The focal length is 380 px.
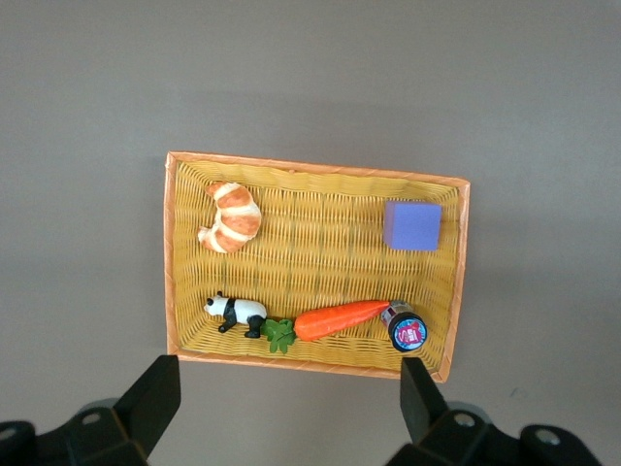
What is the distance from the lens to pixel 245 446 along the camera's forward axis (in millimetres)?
611

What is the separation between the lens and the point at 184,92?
0.527 metres

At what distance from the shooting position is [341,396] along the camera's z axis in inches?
23.55

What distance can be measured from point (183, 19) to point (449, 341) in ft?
1.876

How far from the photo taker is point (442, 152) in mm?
541

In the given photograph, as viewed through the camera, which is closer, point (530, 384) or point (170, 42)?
point (170, 42)

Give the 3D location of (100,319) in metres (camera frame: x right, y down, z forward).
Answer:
(-0.329, 0.128, 0.577)

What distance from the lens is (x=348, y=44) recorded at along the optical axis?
518mm

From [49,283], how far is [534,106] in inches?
30.05

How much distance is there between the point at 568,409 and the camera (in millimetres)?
603

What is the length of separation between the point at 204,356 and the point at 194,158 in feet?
0.881

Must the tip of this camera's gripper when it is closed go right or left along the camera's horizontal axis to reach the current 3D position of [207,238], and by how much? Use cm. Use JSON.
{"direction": "left", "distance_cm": 13.7}

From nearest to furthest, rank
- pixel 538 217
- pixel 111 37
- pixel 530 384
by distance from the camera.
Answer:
pixel 111 37
pixel 538 217
pixel 530 384

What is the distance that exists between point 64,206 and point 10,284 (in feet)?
0.500

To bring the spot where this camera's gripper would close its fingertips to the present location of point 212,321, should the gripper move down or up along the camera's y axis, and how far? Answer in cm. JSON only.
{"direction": "down", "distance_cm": 6.5}

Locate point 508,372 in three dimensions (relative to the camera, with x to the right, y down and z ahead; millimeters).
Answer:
(311, 215, 593)

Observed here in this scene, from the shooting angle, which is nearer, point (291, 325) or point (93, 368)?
point (291, 325)

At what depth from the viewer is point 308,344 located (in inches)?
21.99

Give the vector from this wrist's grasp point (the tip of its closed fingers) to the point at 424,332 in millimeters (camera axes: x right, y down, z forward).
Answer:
(154, 61, 322)

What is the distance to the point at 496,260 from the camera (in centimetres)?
56.6

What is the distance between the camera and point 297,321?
0.542 metres

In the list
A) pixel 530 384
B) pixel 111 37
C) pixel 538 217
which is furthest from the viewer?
pixel 530 384

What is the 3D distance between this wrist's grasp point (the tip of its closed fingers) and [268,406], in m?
0.487

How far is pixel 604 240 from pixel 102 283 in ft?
2.502

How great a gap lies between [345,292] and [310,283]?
5.6 cm

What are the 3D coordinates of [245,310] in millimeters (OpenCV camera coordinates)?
(-97, 104, 538)
